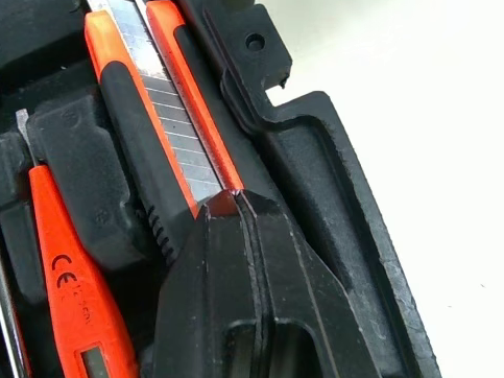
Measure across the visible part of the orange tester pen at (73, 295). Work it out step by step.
Physical span ≈ 1.4 cm
Edges: (49, 302), (106, 286)
Apparent span = sqrt((106 - 49)^2 + (302 - 286)^2) = 59 px
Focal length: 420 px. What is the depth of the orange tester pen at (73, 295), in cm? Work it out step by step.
Depth = focal length * physical span / apparent span = 420 * 1.4 / 59 = 10.0 cm
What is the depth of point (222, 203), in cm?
9.4
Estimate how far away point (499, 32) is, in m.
0.115
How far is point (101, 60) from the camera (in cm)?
11.0
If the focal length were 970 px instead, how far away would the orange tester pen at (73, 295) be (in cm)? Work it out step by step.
Depth = focal length * physical span / apparent span = 970 * 1.4 / 59 = 23.0 cm
